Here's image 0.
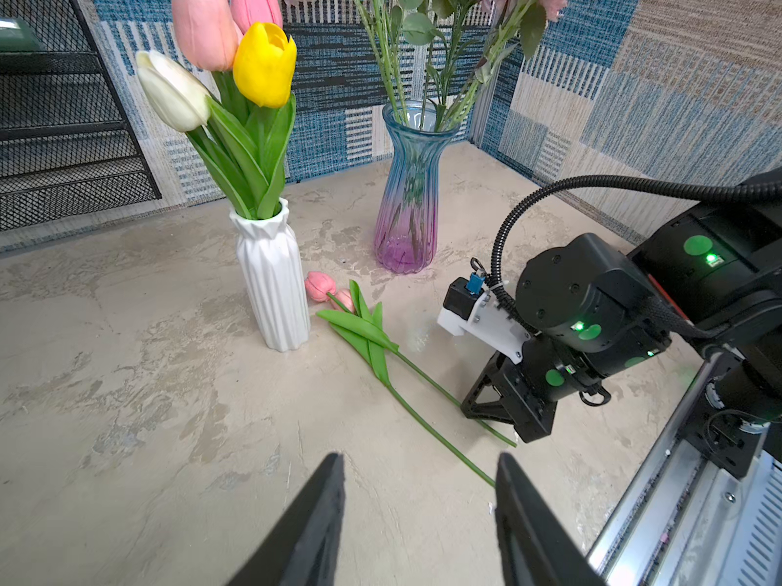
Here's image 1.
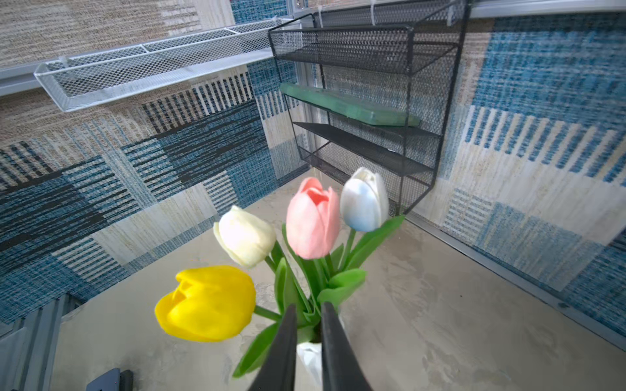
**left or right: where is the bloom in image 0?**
left

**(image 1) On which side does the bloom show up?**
left

